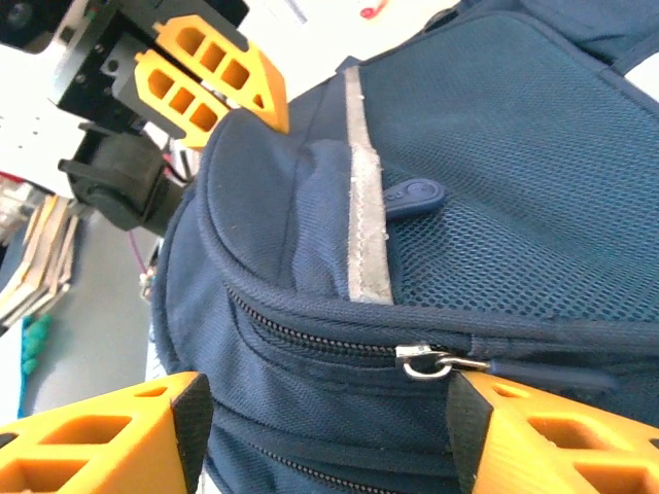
Carrying the backpack near (451, 213) to the zipper track near (331, 479) means a horizontal move to the left in the frame.
Along the image's vertical axis, the zipper track near (331, 479) is displaced from the backpack near (451, 213) in this direction: down.
